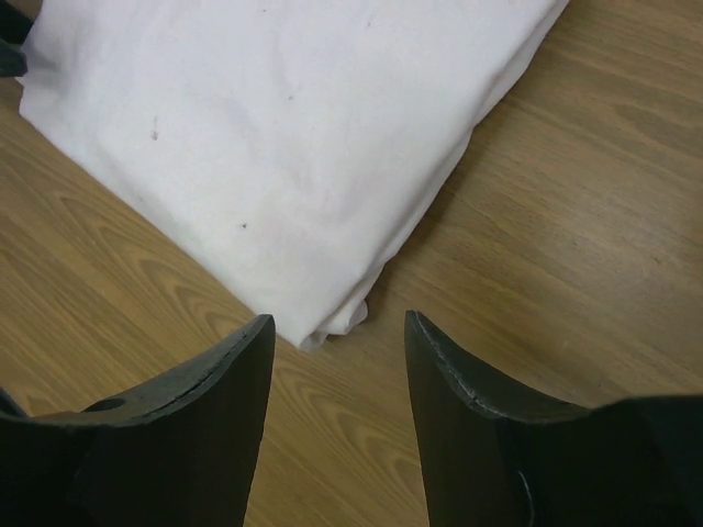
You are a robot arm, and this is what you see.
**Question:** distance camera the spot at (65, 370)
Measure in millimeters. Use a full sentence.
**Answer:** The spot at (65, 370) has a depth from the camera of 339 millimetres.

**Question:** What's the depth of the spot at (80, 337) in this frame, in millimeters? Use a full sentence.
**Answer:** Measured from the camera, the spot at (80, 337) is 330 millimetres away.

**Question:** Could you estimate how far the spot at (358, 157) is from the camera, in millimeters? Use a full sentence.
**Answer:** The spot at (358, 157) is at a depth of 203 millimetres.

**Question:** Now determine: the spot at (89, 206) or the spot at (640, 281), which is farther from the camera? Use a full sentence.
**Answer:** When the spot at (89, 206) and the spot at (640, 281) are compared by camera distance, the farther is the spot at (89, 206).

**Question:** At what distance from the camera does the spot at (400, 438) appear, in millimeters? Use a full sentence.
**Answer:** Measured from the camera, the spot at (400, 438) is 240 millimetres away.

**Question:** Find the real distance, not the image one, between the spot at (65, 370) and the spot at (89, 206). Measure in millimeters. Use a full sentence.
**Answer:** In the real scene, the spot at (65, 370) and the spot at (89, 206) are separated by 133 millimetres, point to point.

